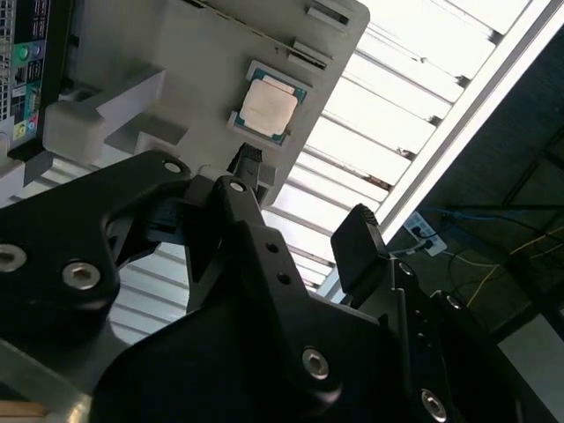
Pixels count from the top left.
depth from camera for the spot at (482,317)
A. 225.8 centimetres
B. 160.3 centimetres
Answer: B
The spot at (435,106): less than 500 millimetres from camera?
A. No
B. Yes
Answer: B
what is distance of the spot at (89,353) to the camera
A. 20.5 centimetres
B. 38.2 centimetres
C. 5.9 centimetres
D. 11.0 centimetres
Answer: C
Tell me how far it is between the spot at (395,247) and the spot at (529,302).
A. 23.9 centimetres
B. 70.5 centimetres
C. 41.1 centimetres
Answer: B
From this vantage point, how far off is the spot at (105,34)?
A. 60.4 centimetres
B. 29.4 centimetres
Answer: B
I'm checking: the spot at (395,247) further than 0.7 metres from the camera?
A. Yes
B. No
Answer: A
